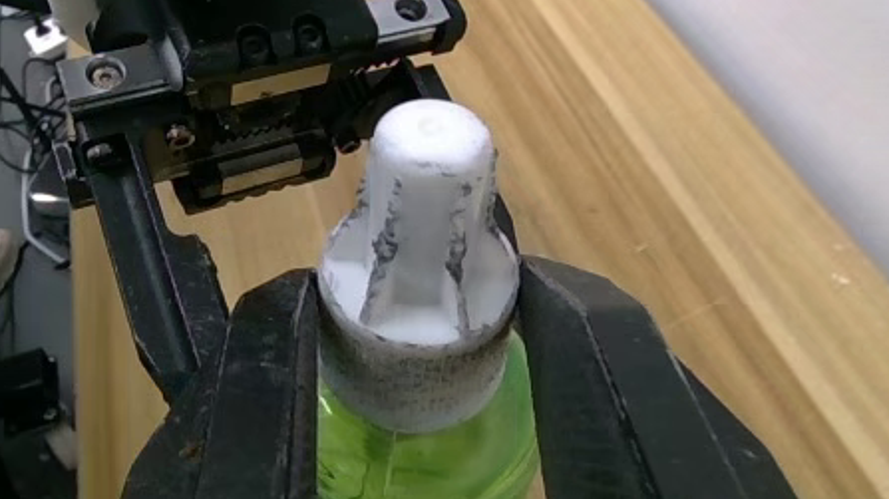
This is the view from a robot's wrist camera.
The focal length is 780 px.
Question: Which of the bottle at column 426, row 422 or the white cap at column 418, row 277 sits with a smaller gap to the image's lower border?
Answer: the bottle

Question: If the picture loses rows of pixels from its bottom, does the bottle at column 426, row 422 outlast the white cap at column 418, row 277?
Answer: no

